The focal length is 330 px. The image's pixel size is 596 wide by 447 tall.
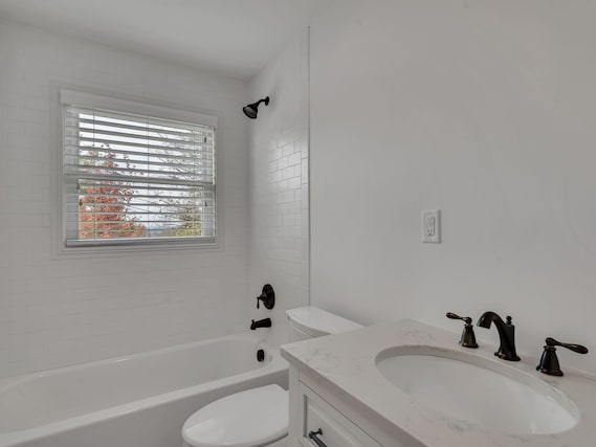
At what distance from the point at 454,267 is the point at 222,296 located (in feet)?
6.45

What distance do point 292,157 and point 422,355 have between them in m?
1.50

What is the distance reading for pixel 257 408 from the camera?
1.53 meters

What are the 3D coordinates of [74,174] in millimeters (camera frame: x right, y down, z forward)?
(-1464, -324, 2200)

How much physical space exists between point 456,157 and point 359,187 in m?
0.53

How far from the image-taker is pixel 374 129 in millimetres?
1566

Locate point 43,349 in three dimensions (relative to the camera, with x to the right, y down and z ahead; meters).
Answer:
(-1.60, 0.79, 2.11)

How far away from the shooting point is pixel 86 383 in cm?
213

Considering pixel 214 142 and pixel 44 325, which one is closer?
pixel 44 325

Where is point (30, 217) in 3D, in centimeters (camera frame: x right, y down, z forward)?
(-165, -4, 207)

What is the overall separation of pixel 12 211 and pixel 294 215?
1.71 metres

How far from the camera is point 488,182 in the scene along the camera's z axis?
1.09 metres

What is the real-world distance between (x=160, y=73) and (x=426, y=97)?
202 cm

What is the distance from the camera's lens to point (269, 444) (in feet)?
4.39

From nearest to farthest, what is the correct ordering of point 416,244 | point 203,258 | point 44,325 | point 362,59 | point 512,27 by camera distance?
point 512,27
point 416,244
point 362,59
point 44,325
point 203,258

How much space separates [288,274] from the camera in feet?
7.42

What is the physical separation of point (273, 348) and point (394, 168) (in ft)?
5.17

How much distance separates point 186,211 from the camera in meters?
2.61

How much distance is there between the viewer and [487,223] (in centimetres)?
110

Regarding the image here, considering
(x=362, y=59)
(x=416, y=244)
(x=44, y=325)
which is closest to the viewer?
(x=416, y=244)

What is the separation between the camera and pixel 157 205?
2.48 metres

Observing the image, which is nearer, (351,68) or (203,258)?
(351,68)
